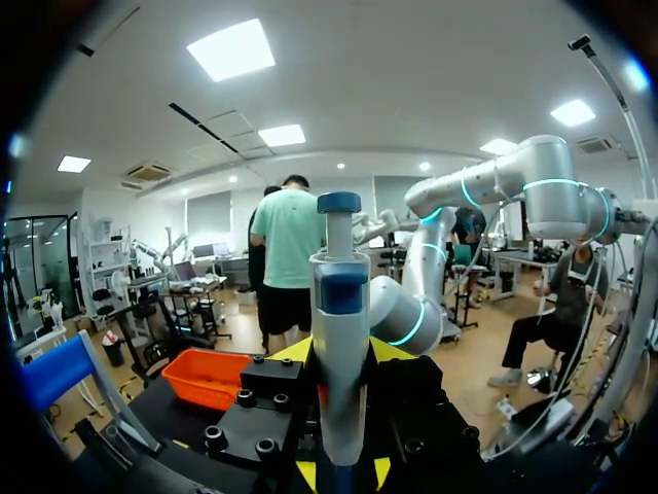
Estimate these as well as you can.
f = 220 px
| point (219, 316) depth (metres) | 2.7 |
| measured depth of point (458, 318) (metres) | 2.4 |
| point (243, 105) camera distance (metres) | 1.8 |
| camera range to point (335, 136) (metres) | 3.0 |
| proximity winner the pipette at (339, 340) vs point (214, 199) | pipette at (339, 340) |
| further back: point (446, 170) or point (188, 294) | point (446, 170) |
